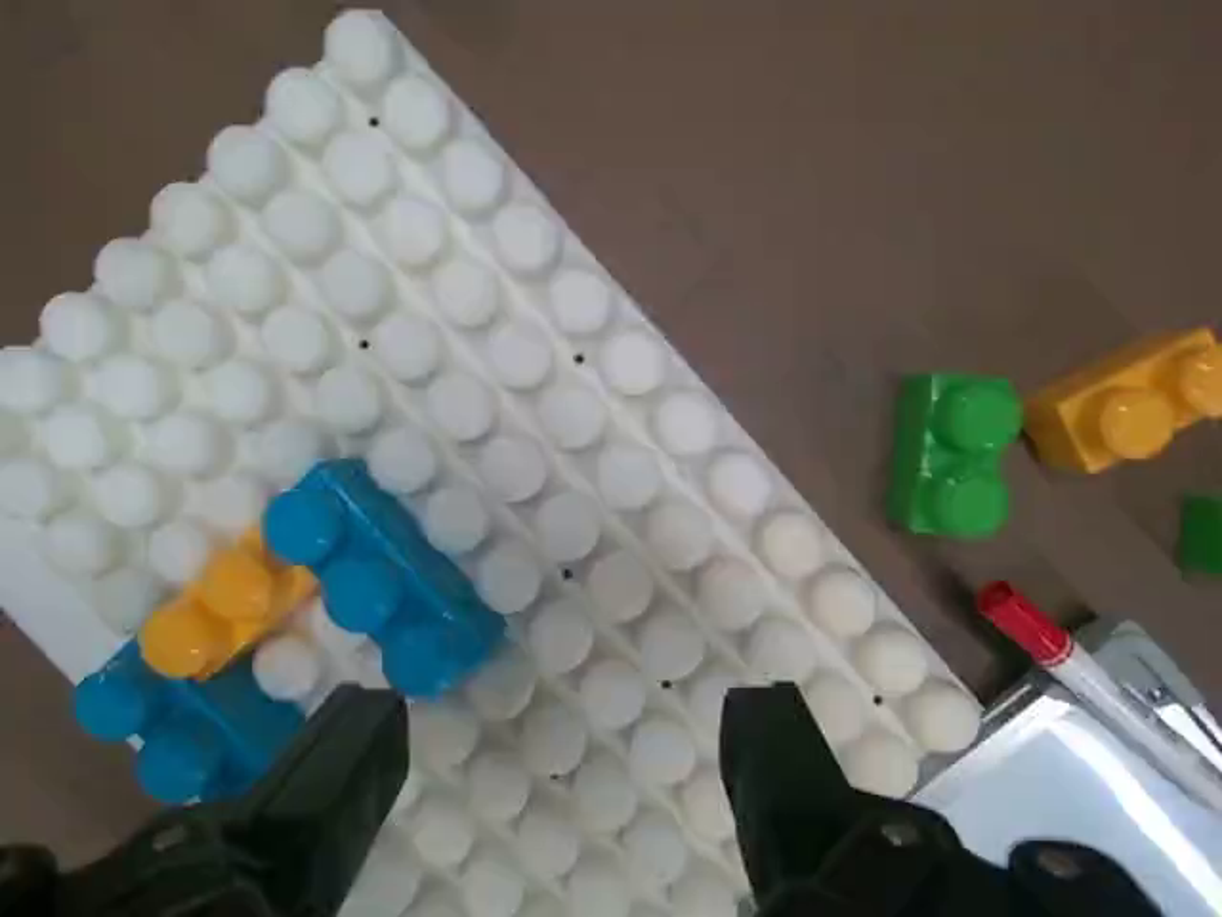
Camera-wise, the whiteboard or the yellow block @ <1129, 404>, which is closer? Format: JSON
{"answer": "yellow block"}
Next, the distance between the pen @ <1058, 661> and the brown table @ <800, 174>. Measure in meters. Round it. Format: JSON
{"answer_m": 0.22}
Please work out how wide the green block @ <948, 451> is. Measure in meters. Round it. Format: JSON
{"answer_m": 0.04}
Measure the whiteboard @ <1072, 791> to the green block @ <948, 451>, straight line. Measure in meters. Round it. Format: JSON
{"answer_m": 0.16}
